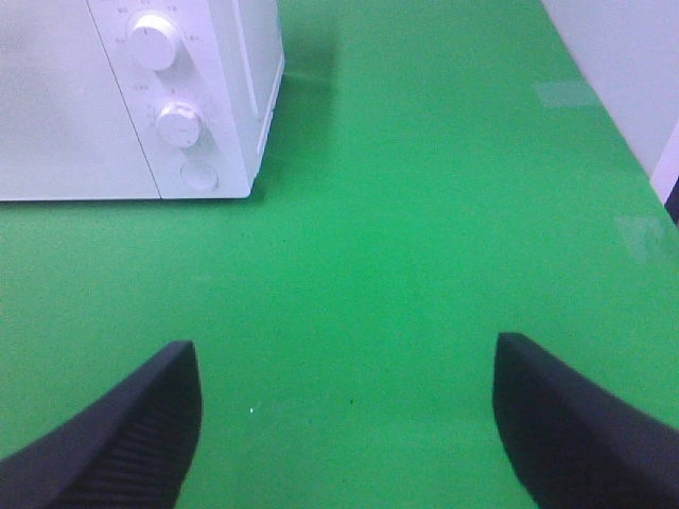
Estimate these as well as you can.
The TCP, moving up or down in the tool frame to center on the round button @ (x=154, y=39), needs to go 0.066 m up.
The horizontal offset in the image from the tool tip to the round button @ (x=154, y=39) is 0.135 m to the left.
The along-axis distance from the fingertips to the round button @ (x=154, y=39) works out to 0.335 m.
